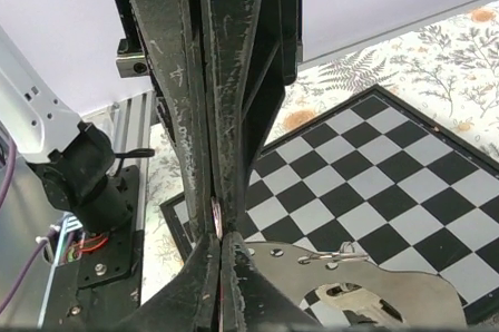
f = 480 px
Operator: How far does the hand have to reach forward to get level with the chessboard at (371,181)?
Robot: Around 0.242 m forward.
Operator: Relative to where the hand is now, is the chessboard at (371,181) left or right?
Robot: Should be right.
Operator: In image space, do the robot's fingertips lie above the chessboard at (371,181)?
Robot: No.
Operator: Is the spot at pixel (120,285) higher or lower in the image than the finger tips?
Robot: The spot at pixel (120,285) is lower in the image.
